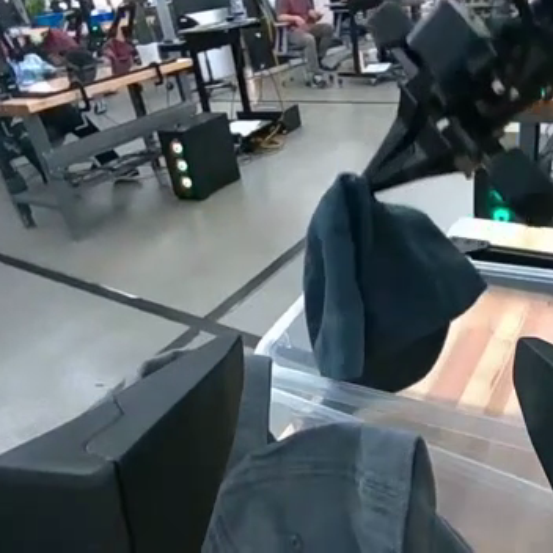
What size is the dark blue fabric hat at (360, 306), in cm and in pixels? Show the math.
Real size ≈ 14.2 cm
Edge pixels: (318, 370), (423, 214)
Size in the image = √((423 - 318)² + (370 - 214)²) = 188 px
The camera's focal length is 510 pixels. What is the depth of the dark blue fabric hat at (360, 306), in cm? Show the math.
Distance from the camera = focal length × real size / size in the image = 510 × 14.2 / 188 = 38.5 cm
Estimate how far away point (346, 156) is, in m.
3.952
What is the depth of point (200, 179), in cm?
350.4
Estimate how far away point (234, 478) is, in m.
0.297
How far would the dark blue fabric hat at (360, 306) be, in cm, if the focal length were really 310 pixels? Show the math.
Distance from the camera = focal length × real size / size in the image = 310 × 14.2 / 188 = 23.4 cm
